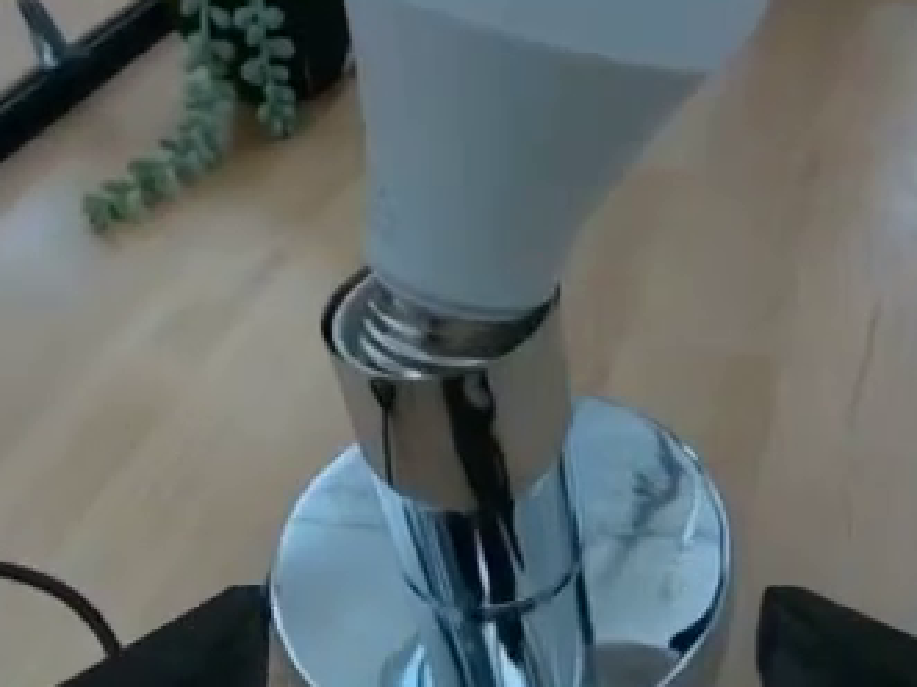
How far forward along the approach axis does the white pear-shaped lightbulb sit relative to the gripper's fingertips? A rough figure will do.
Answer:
1 centimetre
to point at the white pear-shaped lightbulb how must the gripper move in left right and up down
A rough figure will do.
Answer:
right 0 centimetres / up 6 centimetres
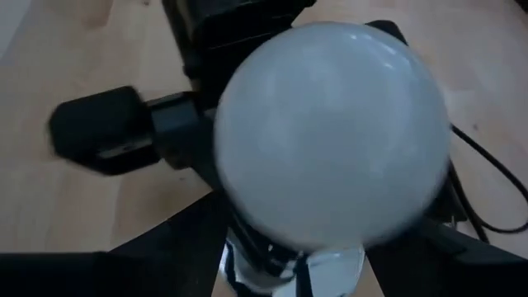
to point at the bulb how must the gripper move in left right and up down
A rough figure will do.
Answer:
right 1 centimetre / up 4 centimetres
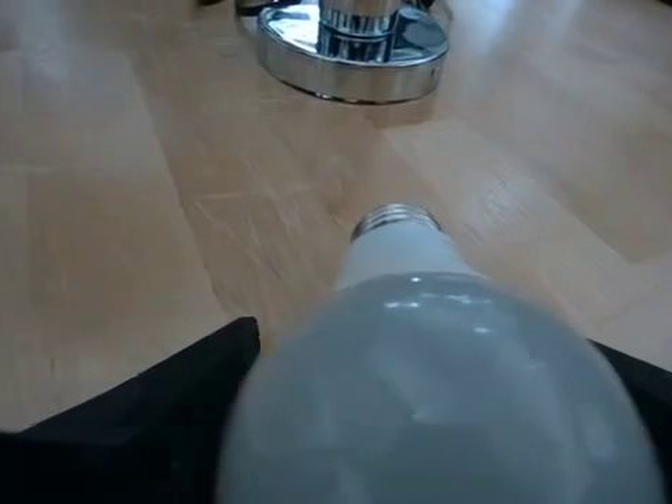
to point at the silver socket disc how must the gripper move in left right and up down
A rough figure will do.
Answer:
left 1 centimetre / up 6 centimetres
